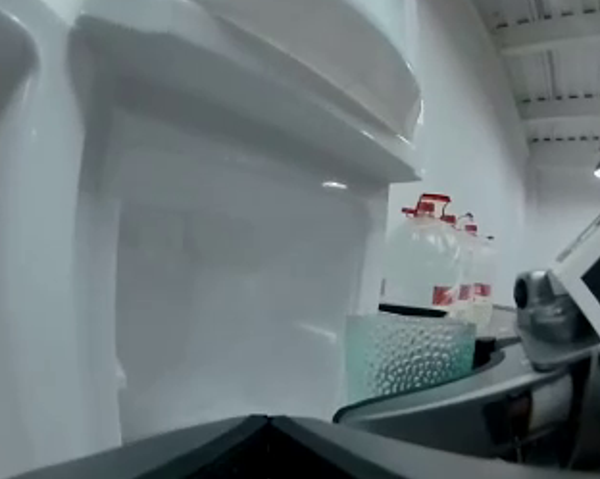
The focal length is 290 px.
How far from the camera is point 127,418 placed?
25.7 cm

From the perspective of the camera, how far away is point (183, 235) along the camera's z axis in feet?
1.04

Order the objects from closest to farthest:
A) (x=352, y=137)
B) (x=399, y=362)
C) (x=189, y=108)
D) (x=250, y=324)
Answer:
(x=399, y=362) → (x=189, y=108) → (x=352, y=137) → (x=250, y=324)

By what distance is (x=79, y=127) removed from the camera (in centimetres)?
9.9

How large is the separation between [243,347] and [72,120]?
34.6 cm

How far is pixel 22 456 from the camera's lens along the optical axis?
6.8cm

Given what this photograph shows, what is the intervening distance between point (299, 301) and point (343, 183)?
0.16 metres

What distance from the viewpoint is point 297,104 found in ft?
0.54

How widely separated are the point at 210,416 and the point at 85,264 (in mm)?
323

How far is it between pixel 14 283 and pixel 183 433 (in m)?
0.08

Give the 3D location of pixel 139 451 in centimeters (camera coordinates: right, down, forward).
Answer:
(-4.5, 6.0, 6.2)

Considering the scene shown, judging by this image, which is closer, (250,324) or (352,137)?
(352,137)

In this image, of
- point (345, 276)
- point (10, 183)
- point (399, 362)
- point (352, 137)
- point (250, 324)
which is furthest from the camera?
point (250, 324)

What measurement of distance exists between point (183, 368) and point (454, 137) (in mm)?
1957

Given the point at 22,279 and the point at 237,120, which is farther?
the point at 237,120

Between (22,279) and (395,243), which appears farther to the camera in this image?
(395,243)

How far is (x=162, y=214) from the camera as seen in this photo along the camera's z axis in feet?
0.97

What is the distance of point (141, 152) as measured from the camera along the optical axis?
0.462ft

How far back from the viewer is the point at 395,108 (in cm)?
21.3

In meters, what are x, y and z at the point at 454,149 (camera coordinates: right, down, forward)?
(0.961, -0.571, 1.707)

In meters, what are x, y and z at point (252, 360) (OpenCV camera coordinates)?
(-0.066, 0.173, 0.387)

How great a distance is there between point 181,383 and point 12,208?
311mm

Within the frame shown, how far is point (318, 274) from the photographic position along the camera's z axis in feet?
1.09
